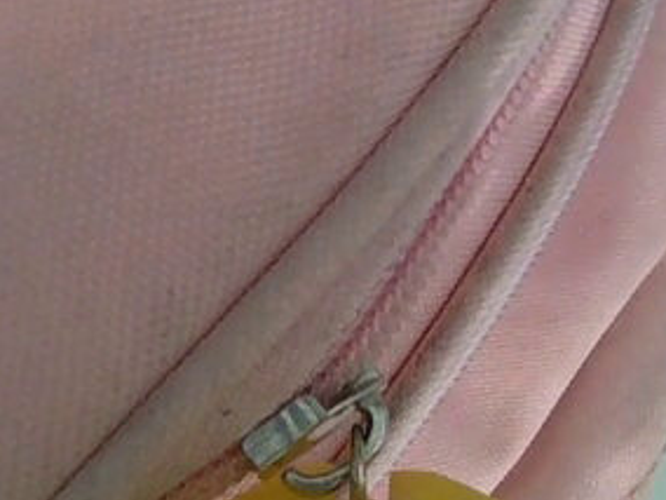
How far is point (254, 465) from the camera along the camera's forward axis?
80 mm

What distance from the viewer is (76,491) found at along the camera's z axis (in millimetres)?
74

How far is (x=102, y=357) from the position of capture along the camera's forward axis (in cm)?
7.7

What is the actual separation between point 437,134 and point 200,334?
0.092 ft

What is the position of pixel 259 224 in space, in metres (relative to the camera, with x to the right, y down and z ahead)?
(-0.007, -0.002, 0.083)

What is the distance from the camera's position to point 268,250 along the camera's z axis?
8.3cm

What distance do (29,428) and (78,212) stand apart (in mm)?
18

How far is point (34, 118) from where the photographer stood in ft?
0.251

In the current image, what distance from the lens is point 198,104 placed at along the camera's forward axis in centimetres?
8.1

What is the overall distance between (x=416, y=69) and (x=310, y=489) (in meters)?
0.039

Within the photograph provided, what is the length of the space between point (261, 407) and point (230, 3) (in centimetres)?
3.5

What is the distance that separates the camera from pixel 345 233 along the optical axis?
84 mm

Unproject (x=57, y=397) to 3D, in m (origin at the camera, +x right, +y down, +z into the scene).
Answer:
(-0.022, 0.012, 0.075)

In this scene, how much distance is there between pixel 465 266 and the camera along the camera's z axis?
97 millimetres

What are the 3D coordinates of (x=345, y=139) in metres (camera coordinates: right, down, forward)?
(0.001, -0.010, 0.084)

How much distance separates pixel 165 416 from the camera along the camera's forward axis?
76mm
